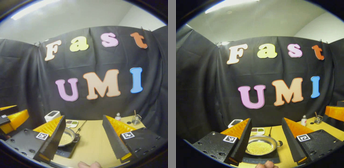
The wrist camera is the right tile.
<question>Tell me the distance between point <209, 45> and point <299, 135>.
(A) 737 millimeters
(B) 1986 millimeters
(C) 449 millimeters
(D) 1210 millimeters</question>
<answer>D</answer>
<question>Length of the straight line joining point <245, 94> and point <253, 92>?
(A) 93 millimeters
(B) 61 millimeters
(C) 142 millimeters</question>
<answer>A</answer>
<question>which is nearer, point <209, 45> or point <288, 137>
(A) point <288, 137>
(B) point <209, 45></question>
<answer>A</answer>
